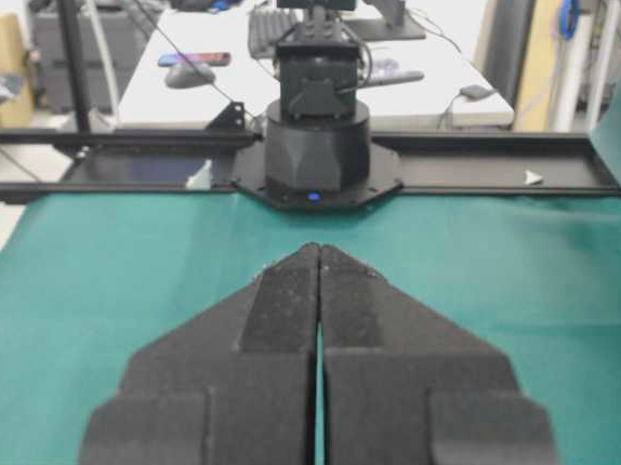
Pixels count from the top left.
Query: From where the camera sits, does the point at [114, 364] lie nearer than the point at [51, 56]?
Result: yes
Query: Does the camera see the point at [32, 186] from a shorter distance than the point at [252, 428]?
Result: no
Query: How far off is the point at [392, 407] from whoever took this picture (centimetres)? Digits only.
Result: 8.2
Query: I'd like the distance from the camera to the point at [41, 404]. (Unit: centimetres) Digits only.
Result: 52.0
